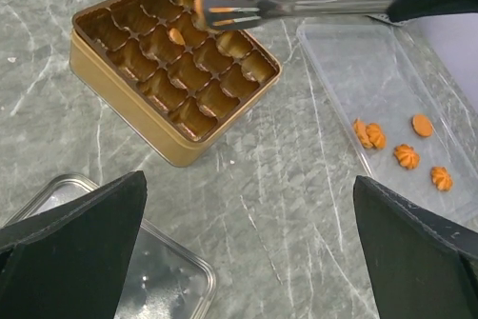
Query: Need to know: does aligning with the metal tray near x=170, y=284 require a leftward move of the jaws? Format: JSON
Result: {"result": true}
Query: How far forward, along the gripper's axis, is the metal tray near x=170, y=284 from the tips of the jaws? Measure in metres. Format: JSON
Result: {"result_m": 0.035}
